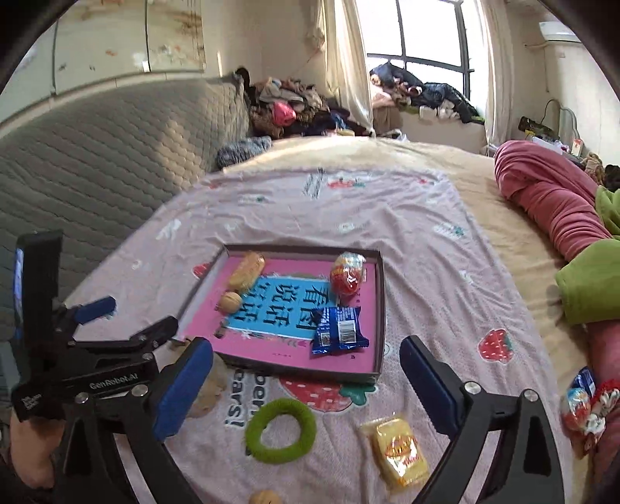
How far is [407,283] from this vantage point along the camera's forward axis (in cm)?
36.5

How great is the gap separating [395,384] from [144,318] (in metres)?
0.427

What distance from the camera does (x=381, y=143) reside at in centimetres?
119.5

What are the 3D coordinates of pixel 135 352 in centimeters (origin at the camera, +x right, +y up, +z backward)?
(-12.0, -5.7, -12.6)

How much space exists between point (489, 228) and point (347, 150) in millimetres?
830

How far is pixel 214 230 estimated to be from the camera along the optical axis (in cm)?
55.7

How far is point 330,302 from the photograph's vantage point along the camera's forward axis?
1.192 ft

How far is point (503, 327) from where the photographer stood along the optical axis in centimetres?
27.1

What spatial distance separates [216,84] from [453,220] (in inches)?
62.47

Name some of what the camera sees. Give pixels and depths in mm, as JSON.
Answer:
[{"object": "red snack bag", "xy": [348, 273], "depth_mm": 340}, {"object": "yellow snack pack", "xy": [399, 450], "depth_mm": 169}, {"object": "yellow cracker pack", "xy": [247, 271], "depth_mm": 396}, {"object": "walnut", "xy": [229, 301], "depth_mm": 355}, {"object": "blue snack packet", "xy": [339, 330], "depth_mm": 290}, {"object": "shallow dark tray", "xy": [382, 306], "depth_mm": 319}]

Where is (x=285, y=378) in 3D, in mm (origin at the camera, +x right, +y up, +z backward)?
(-28, -135, -279)

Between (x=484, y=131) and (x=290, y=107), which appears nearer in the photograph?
(x=290, y=107)

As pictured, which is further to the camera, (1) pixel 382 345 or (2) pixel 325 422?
(1) pixel 382 345

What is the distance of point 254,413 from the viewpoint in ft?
0.747

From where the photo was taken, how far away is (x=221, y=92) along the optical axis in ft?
3.684

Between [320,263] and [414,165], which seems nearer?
[320,263]

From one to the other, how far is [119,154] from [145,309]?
0.641 metres

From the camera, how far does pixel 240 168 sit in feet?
3.306
